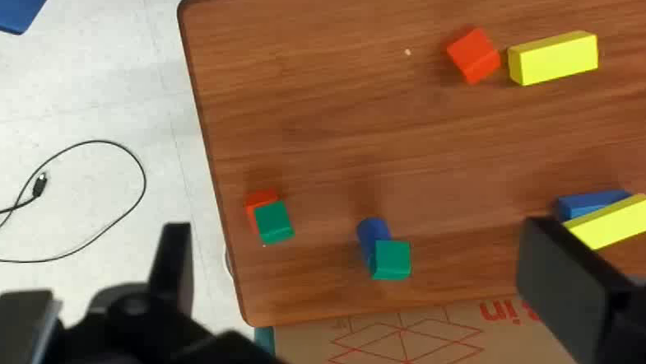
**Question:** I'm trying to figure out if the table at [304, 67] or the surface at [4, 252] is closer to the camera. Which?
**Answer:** table at [304, 67]

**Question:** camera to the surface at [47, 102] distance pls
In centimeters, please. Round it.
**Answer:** 131

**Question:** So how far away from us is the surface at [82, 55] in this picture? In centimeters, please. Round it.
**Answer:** 127

